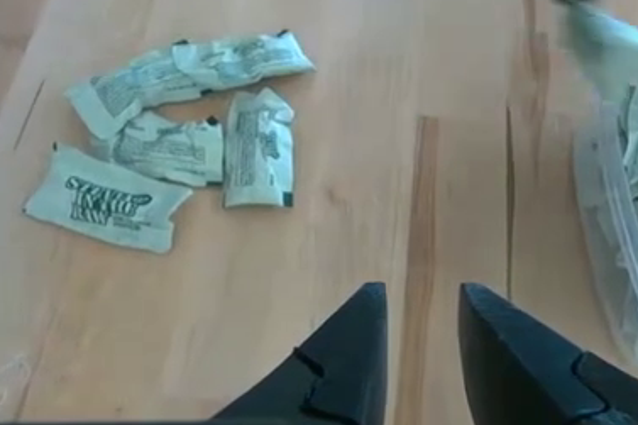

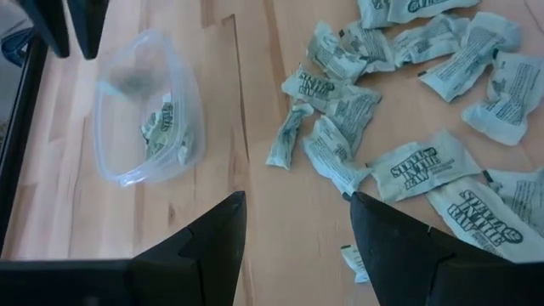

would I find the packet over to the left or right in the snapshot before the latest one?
Left.
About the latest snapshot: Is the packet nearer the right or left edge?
Right.
